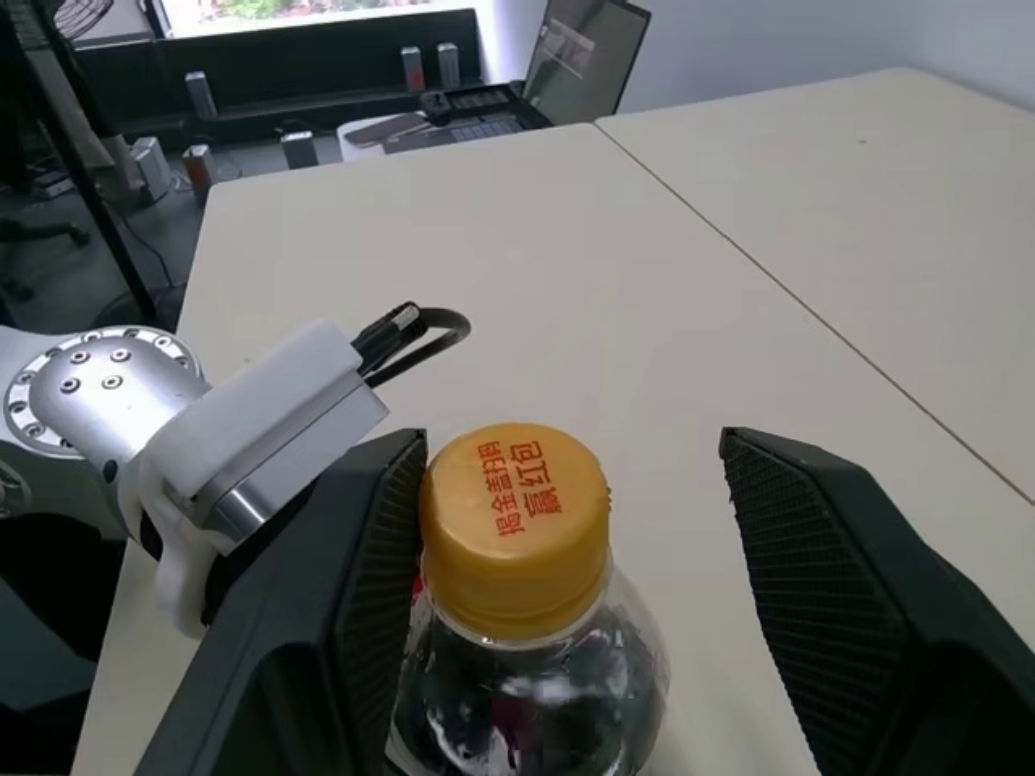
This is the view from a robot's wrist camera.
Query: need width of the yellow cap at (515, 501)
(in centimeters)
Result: 2.6 cm
